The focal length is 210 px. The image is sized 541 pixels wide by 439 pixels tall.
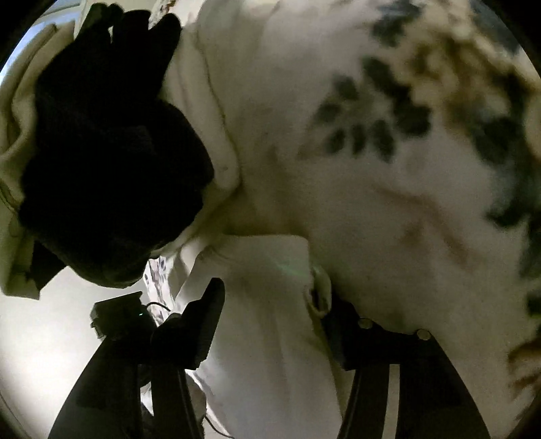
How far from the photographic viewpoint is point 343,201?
92mm

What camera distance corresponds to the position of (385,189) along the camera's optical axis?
0.076m

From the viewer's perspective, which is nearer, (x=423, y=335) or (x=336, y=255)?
(x=423, y=335)

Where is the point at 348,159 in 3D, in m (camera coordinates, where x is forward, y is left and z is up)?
(0.086, -0.038, 0.034)

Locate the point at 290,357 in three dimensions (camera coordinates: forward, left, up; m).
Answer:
(0.106, -0.014, -0.073)

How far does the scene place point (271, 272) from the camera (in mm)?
116

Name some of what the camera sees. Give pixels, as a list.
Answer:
- dark mass (101, 152)

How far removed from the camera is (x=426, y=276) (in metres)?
0.067

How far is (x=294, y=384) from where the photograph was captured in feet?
0.335

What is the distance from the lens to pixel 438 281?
6.2cm

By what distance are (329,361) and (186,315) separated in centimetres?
7.9

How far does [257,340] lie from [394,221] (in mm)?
105

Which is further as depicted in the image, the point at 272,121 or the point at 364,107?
the point at 272,121

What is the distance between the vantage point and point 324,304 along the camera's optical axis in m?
0.096

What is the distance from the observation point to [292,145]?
105 millimetres

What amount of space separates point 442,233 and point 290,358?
0.103 metres

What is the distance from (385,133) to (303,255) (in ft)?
0.233

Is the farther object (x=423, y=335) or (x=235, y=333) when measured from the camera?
(x=235, y=333)
